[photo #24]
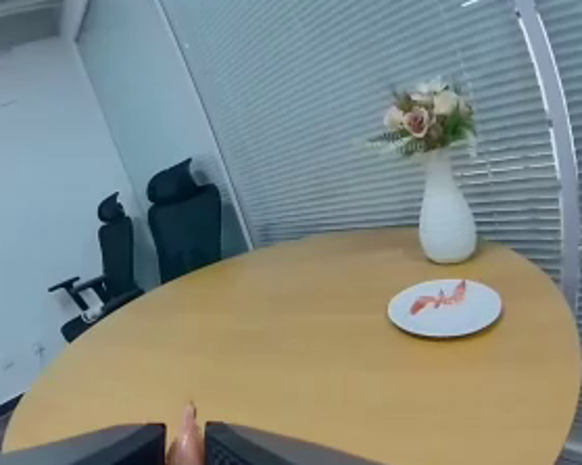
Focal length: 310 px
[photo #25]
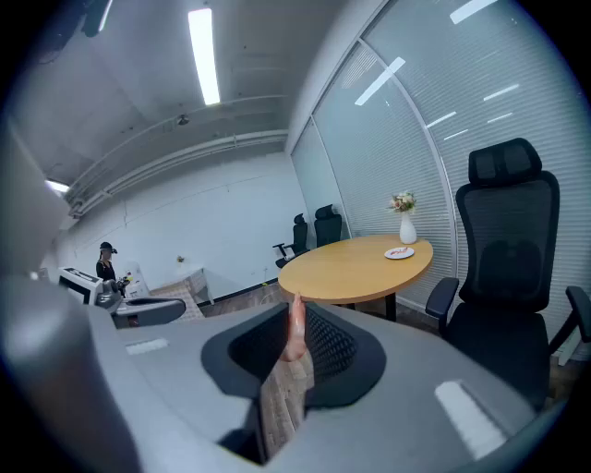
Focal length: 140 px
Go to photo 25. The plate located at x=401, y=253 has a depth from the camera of 0.6 metres.
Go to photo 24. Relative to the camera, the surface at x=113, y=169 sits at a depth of 2.1 metres.
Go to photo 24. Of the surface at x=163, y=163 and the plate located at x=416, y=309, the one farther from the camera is the surface at x=163, y=163.
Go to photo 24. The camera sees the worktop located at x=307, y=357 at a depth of 0.4 metres.
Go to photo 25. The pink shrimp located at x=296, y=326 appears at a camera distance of 0.1 metres.
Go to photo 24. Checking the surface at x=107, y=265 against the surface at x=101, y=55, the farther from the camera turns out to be the surface at x=107, y=265.
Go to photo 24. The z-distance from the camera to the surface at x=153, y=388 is 0.4 metres.
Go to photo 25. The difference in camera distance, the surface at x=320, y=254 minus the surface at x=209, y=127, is -0.9 metres.
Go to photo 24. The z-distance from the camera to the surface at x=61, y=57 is 1.9 metres.
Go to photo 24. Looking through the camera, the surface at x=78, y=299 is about 1.8 metres away.
